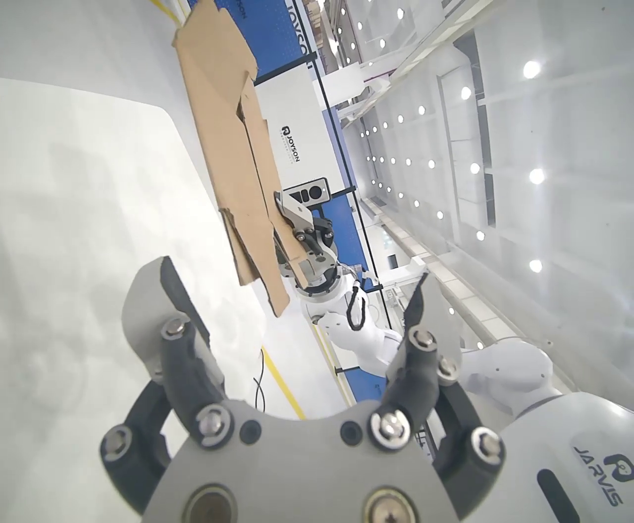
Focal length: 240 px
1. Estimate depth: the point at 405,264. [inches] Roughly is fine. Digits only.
261
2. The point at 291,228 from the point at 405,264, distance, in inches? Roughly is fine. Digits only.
277
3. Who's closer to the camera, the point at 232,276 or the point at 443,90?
point at 232,276
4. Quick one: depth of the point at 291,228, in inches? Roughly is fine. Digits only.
9
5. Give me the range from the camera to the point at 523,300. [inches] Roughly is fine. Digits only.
170
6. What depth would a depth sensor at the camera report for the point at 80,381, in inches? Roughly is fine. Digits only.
8
